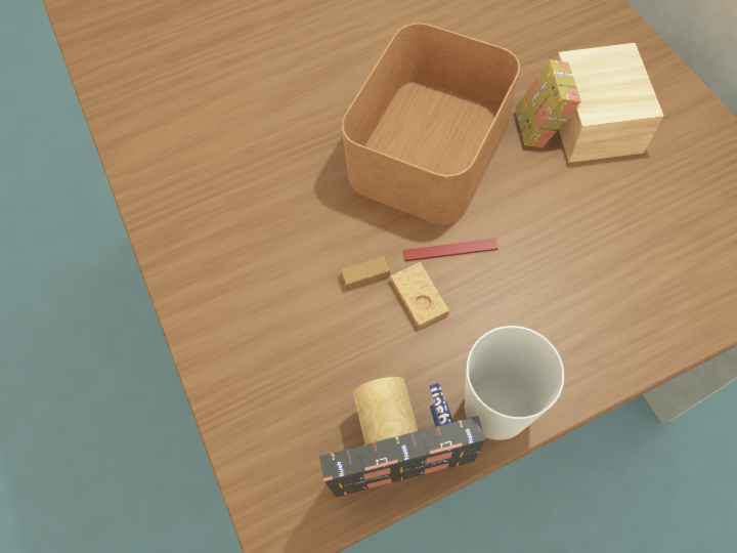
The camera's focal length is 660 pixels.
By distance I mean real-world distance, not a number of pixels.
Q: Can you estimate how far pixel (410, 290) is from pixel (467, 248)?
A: about 0.086 metres
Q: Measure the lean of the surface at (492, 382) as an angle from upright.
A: about 90 degrees
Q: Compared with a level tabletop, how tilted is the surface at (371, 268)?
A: about 0 degrees
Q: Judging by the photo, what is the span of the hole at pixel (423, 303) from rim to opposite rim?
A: about 0.019 metres
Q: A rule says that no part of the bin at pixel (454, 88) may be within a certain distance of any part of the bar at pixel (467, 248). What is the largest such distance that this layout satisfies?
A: about 0.028 metres
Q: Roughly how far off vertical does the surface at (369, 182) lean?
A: about 0 degrees
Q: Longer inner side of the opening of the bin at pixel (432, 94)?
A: about 0.186 metres
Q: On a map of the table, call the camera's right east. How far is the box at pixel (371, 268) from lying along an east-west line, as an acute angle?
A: about 18 degrees
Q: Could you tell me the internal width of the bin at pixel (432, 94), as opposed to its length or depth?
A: about 0.149 metres
